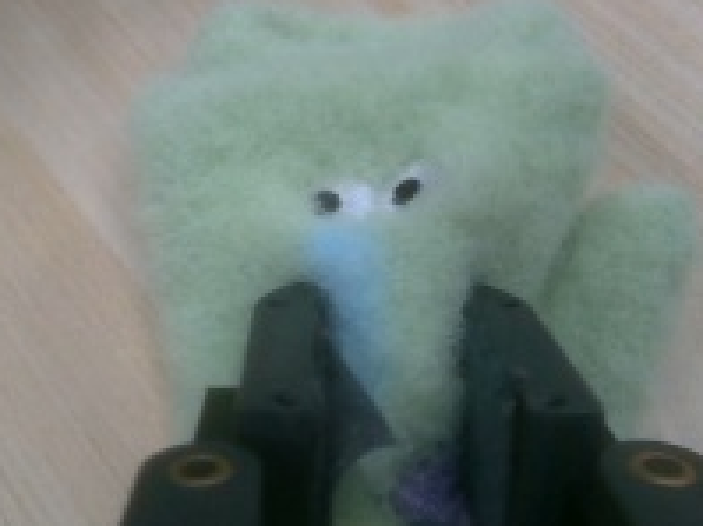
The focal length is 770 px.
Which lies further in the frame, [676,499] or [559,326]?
[559,326]

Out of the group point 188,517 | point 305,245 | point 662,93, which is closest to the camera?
point 188,517

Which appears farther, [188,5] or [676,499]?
[188,5]

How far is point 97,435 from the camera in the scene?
0.112 m

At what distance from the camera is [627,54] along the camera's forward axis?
14.0 cm

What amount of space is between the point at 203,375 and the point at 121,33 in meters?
0.076

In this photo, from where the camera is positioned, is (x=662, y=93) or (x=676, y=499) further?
(x=662, y=93)

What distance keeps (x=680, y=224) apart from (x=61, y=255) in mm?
97

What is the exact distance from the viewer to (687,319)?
4.64 inches

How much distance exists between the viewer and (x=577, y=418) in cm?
7.3

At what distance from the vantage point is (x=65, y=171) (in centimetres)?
13.1

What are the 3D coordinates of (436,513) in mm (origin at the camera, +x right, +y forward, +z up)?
(10, 87, -29)

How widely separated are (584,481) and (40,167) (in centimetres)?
10.3

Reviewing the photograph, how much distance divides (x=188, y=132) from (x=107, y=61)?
4.5 cm

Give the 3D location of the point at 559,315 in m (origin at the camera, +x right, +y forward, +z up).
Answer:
(0.027, 0.100, -0.007)

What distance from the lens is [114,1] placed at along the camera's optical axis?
14.7cm

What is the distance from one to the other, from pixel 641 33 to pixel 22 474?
128 millimetres

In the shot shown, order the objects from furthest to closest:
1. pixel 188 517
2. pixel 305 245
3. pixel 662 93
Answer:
pixel 662 93, pixel 305 245, pixel 188 517

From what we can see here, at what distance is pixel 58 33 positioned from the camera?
0.144 meters

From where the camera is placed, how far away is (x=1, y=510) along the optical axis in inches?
4.23

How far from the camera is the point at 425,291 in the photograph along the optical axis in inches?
3.72

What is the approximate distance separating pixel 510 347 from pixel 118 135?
3.28 inches

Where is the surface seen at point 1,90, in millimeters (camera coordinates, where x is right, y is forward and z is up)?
(-64, 138, 32)
